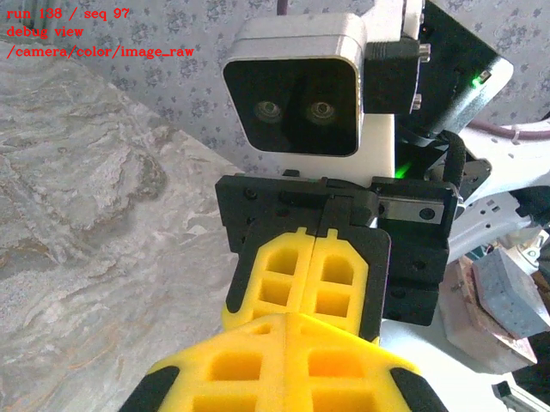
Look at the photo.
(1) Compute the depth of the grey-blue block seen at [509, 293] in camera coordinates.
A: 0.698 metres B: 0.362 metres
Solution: A
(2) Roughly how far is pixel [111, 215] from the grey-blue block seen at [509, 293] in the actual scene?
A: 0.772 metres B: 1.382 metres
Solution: A
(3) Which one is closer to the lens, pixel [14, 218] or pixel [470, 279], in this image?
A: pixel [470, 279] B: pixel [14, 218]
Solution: B
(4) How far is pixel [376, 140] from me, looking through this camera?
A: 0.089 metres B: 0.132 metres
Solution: B
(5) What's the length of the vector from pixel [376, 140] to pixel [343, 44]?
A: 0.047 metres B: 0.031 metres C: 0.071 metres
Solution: A
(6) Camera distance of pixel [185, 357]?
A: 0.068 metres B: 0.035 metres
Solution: A
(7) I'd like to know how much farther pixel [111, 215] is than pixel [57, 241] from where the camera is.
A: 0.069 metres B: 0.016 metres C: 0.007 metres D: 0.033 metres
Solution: A
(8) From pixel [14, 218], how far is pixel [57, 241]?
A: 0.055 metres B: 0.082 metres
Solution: A
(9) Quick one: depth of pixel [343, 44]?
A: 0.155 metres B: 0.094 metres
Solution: B
